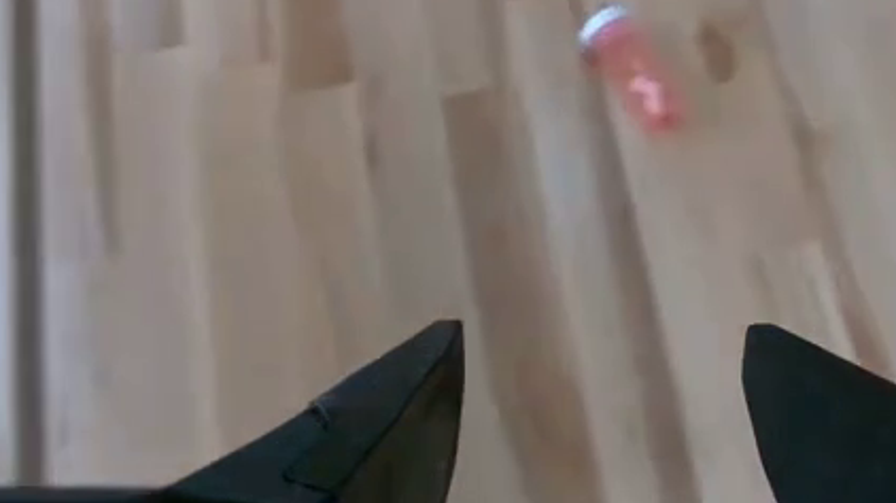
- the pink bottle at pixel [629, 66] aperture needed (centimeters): 3
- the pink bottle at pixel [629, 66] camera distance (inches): 14
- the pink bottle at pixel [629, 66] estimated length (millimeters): 70
